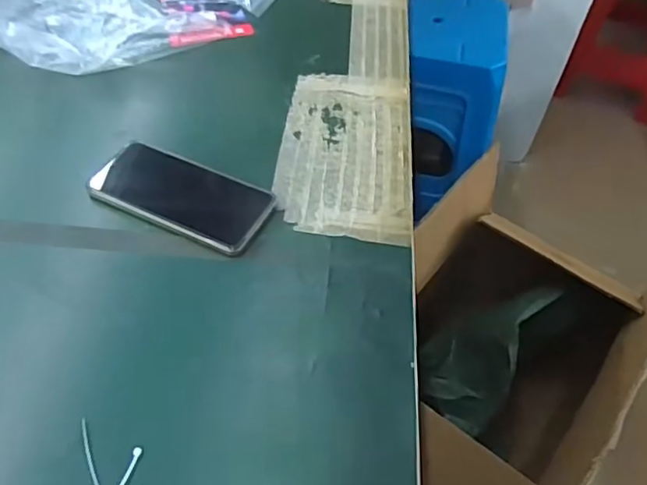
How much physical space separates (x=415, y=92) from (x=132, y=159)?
27.16 inches

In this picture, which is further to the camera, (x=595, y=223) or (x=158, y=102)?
(x=595, y=223)

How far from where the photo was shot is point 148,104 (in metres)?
0.646

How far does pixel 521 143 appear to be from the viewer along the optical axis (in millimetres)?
1596

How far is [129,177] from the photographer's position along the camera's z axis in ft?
1.754

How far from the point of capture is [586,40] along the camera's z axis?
1.617 meters

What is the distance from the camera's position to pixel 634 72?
68.42 inches

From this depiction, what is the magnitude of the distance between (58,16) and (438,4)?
2.461 feet

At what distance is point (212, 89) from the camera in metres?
0.657

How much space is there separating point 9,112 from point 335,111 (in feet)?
1.106

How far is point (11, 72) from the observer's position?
24.03 inches

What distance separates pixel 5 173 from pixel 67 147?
0.063 meters

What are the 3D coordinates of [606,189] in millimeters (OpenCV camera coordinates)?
(821, -152, 1698)

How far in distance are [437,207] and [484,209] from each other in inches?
4.76

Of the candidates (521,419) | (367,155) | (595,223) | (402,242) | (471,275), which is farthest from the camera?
(595,223)

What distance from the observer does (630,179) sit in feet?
5.578

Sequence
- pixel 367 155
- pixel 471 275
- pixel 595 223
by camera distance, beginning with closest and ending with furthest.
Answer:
pixel 367 155, pixel 471 275, pixel 595 223

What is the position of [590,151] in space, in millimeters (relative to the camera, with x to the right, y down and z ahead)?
(770, -262, 1691)

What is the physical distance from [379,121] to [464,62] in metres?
0.517

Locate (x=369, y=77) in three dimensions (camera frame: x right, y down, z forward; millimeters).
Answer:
(52, -186, 663)

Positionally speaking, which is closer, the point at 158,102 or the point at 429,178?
the point at 158,102

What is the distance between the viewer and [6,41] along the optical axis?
608 mm

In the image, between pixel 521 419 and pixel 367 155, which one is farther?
pixel 521 419
